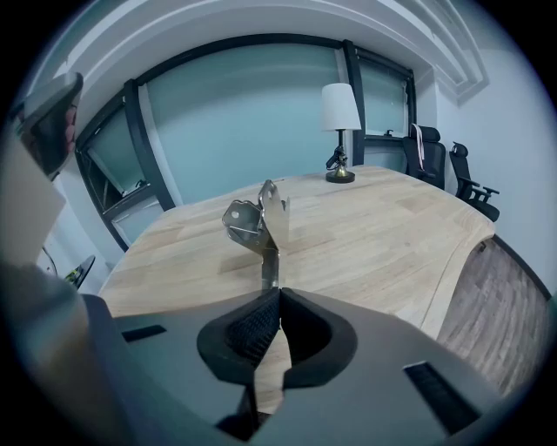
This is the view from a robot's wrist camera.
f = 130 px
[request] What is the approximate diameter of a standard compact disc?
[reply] About 12 centimetres
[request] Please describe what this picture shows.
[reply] A wide-angle view from a gripper shows a light wooden table with a metal object and a lamp on it, with windows behind and black chairs to the right.
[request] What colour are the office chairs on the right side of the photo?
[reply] Black
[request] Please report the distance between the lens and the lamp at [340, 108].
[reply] 13.7 inches
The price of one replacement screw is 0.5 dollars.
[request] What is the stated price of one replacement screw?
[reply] 0.5 dollars
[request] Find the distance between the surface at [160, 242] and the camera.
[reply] 14.1 inches
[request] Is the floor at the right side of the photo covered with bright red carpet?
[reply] No, it is greyish-brown and wood-like.
